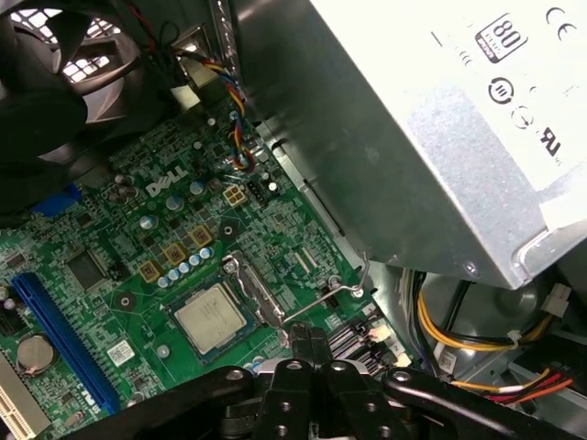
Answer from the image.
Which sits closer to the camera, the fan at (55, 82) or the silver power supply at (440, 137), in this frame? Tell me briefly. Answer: the silver power supply
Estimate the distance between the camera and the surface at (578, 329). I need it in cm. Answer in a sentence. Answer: That's 23.8cm.
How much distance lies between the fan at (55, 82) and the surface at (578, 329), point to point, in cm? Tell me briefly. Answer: Around 31.5cm.
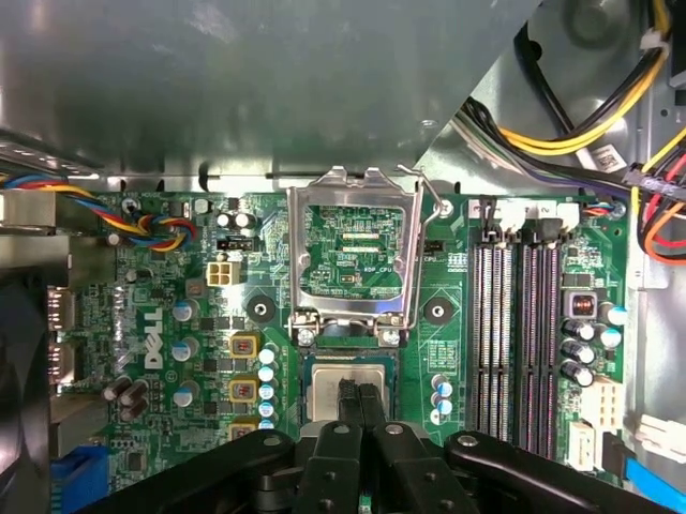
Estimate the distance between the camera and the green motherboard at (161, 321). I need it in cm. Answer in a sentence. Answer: That's 18.2cm.
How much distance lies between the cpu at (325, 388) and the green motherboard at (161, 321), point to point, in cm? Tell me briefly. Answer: Around 7.6cm.
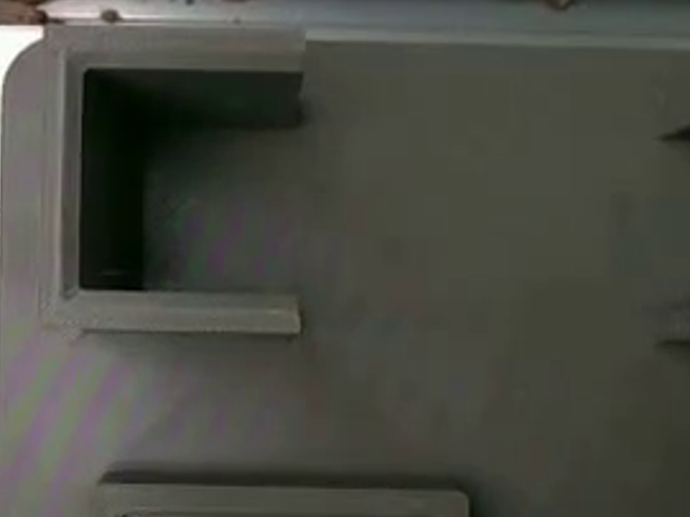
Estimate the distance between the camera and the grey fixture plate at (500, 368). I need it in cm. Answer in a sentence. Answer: That's 16.8cm.
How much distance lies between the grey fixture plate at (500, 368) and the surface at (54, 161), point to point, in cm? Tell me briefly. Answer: Around 8.1cm.
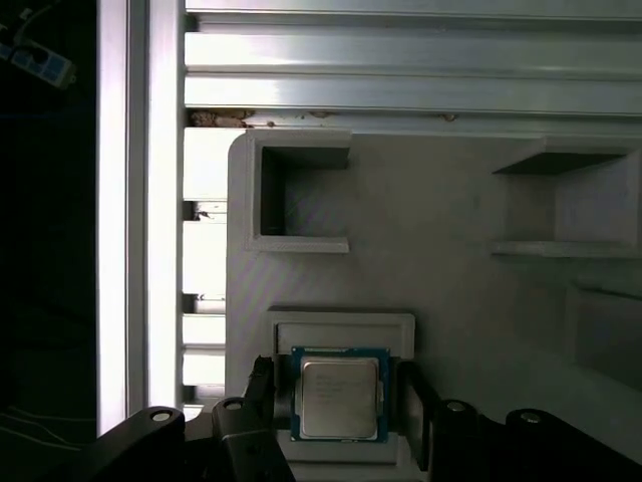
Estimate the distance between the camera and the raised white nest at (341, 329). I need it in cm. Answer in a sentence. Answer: That's 15.5cm.
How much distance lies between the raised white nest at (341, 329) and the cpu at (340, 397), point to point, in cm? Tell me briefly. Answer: Around 2.5cm.
